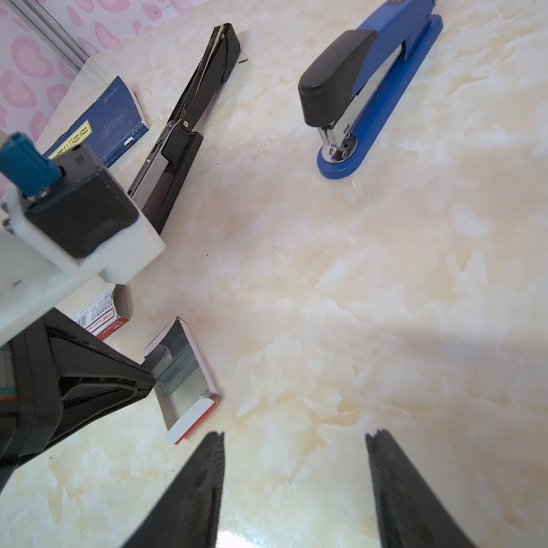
If the image were rotated 180 degrees in its own plane, which side of the black stapler at (x=189, y=123) would the blue stapler at (x=376, y=75) be on, left or right?
left
If we cropped this photo down to only its left half, would the black stapler at (x=189, y=123) still be in it?
yes
Which side of the image has the blue stapler at (x=376, y=75) in it, right or left?
right
